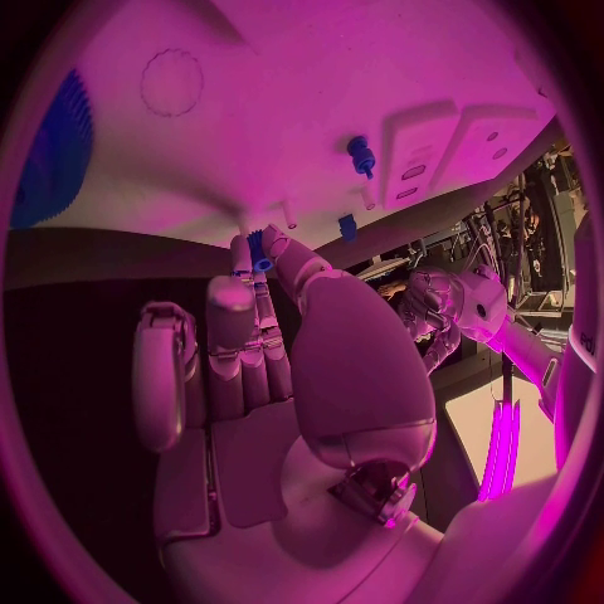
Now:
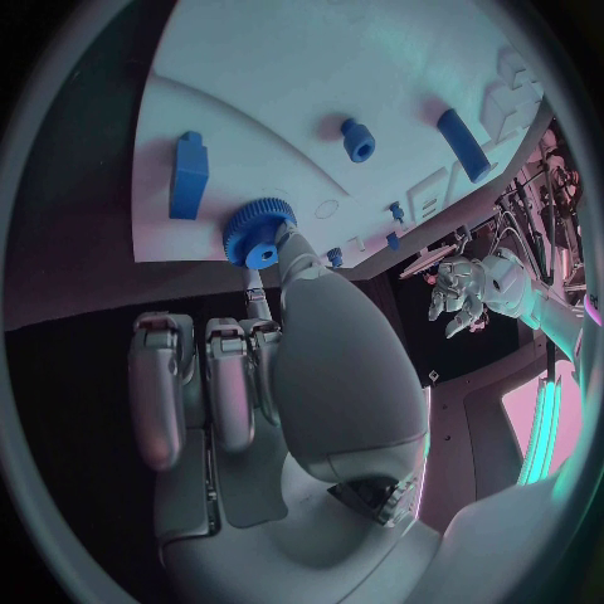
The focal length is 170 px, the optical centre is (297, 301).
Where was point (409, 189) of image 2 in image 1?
[390, 115]
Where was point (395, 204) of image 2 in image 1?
[360, 140]
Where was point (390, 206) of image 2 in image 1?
[350, 145]
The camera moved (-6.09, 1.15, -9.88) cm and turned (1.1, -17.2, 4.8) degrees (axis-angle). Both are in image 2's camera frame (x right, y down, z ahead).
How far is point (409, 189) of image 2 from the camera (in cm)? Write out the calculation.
In image 1: (390, 115)
Lens distortion: too large to triangulate
Depth by eye ≈ 14.8 cm
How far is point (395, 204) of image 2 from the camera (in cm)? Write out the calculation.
In image 1: (360, 140)
Lens distortion: too large to triangulate
Depth by eye ≈ 16.6 cm
